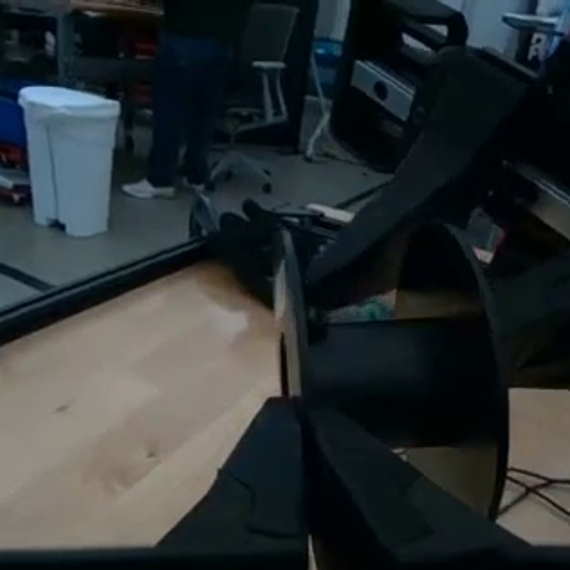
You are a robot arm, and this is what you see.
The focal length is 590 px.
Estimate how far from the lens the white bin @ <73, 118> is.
~2.415 metres
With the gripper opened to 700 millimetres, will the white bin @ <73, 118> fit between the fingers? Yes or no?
yes
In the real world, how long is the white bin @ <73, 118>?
~0.627 metres
